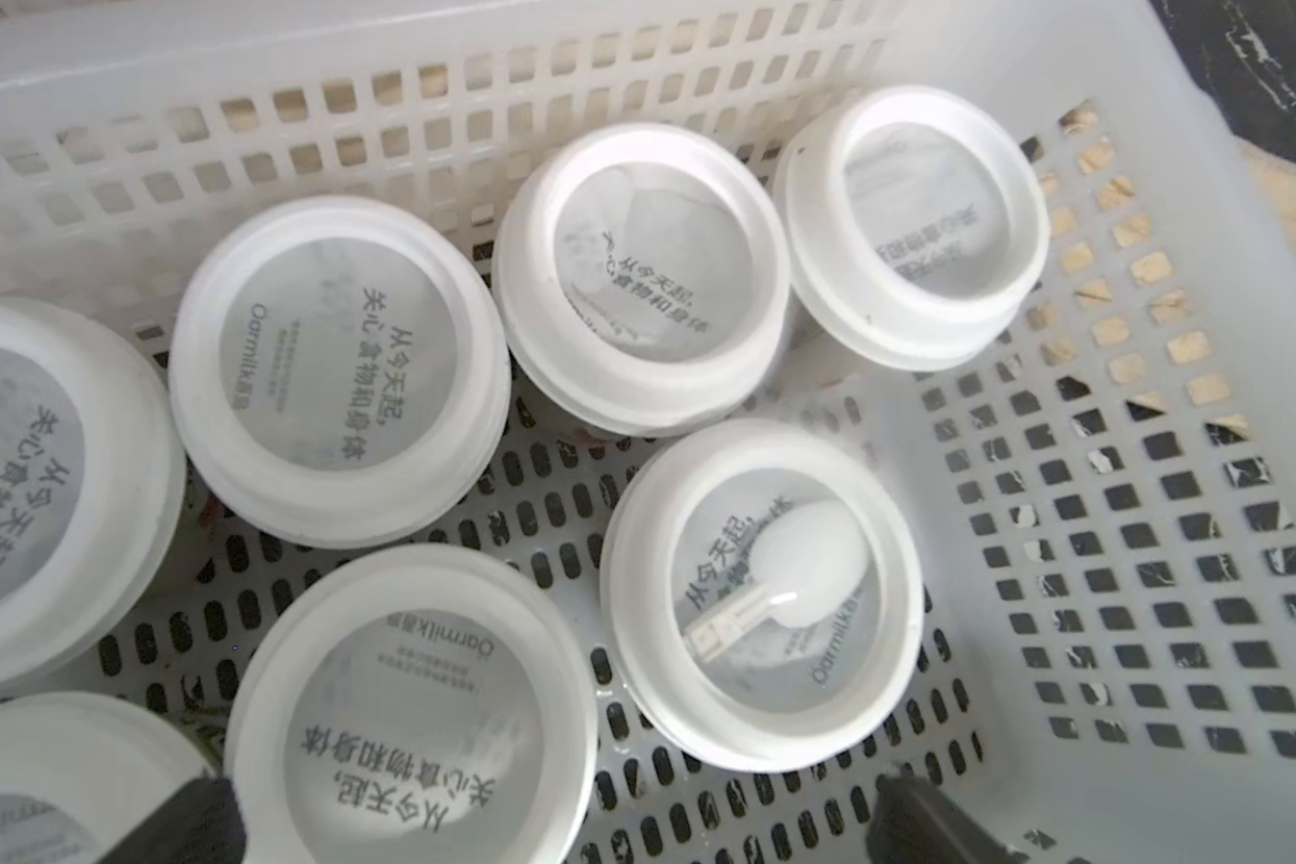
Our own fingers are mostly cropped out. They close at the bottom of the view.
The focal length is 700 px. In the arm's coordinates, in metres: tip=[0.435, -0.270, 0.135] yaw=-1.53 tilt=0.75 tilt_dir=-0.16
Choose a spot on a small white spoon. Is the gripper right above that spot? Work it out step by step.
Small white spoon: at (809, 554)
Going straight down, the gripper lands at: (523, 757)
Gap right in the image ≈ 0.063 m
Gap up in the image ≈ 0.037 m
Image right, in the arm's axes = (cos(yaw), sin(yaw)) = (cos(-1.53), sin(-1.53)) = (0.041, -0.999)
Image up, in the arm's axes = (-sin(yaw), cos(yaw)) = (0.999, 0.041)
Move = gap right × image right + gap up × image up = 0.063 × (0.041, -0.999) + 0.037 × (0.999, 0.041) = (0.040, -0.061) m
New position = tip + move = (0.435, -0.270) + (0.040, -0.061) = (0.475, -0.331) m
Length of the move = √(0.040² + (-0.061)²) = 0.073 m
Lined up (within 0.02 m)? 0.073 ≥ 0.02, so no
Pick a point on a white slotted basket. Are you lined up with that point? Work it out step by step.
White slotted basket: at (1204, 706)
Going straight down, the gripper lands at: (523, 757)
Gap right in the image ≈ 0.188 m
Gap up in the image ≈ 0.002 m
Image right, in the arm's axes = (cos(yaw), sin(yaw)) = (cos(-1.53), sin(-1.53)) = (0.041, -0.999)
Image up, in the arm's axes = (-sin(yaw), cos(yaw)) = (0.999, 0.041)
Move = gap right × image right + gap up × image up = 0.188 × (0.041, -0.999) + 0.002 × (0.999, 0.041) = (0.010, -0.188) m
New position = tip + move = (0.435, -0.270) + (0.010, -0.188) = (0.445, -0.458) m
Length of the move = √(0.010² + (-0.188)²) = 0.188 m
Lined up (within 0.02 m)? 0.188 ≥ 0.02, so no
